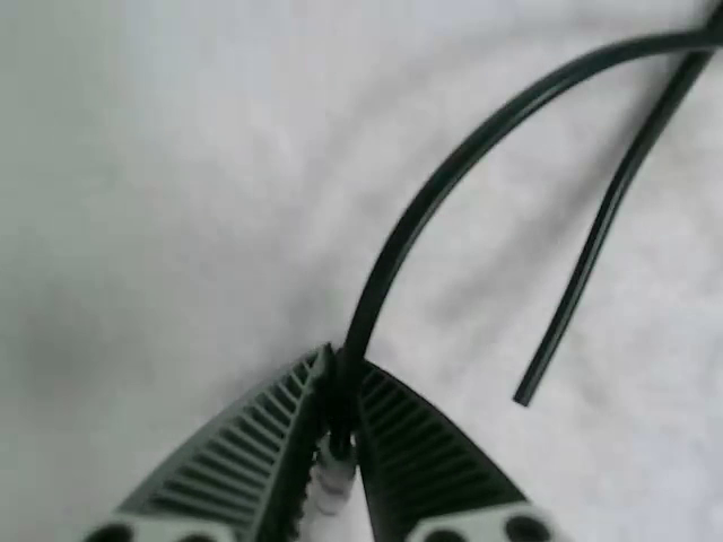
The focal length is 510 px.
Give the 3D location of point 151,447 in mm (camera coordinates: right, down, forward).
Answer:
(-58, 49, 142)

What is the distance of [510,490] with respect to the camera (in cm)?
8.4

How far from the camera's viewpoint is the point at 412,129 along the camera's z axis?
11.3cm

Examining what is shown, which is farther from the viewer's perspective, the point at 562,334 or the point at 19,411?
the point at 19,411

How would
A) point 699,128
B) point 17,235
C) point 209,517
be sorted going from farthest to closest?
point 17,235, point 699,128, point 209,517

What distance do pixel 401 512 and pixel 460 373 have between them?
0.05m

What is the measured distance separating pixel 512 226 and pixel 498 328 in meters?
0.02

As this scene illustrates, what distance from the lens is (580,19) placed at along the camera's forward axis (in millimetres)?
106

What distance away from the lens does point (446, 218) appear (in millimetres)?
117

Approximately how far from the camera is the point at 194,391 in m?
0.14

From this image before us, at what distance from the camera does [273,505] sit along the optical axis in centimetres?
8.3

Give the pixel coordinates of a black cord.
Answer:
(453, 168)

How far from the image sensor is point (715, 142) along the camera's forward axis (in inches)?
4.26

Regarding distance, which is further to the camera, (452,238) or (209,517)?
(452,238)

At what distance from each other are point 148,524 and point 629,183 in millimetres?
110

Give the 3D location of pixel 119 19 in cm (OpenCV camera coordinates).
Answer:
(-5.4, -5.6, 11.4)

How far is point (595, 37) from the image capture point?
106 mm
